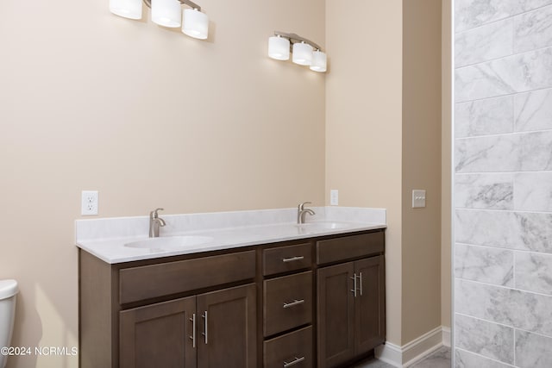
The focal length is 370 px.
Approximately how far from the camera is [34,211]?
1.67 m

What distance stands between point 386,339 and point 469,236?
61.9 inches

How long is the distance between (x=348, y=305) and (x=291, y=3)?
212 centimetres

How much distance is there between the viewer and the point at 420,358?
99.3 inches

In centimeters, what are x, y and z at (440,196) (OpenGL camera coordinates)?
(125, -9, -280)

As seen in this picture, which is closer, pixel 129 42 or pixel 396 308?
pixel 129 42

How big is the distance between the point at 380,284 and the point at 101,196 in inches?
70.9

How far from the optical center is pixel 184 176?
6.94 ft

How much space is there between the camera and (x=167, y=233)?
6.64 ft

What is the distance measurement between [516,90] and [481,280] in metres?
0.59

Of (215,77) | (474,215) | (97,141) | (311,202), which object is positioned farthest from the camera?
(311,202)

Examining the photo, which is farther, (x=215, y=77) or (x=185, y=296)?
(x=215, y=77)

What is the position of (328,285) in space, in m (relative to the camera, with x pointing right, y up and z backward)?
(0.30, -0.58, -2.11)

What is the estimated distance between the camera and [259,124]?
8.12 feet

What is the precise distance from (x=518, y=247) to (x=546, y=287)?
122 millimetres

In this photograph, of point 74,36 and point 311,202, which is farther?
point 311,202

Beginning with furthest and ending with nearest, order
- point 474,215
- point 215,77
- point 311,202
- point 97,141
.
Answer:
point 311,202 → point 215,77 → point 97,141 → point 474,215

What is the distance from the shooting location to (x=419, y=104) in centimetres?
260

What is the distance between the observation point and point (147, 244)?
1.85 m

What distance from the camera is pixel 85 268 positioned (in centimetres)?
168

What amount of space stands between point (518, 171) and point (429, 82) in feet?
5.99

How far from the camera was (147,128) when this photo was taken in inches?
78.1

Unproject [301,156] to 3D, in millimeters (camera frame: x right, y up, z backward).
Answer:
(188, 204, -2723)
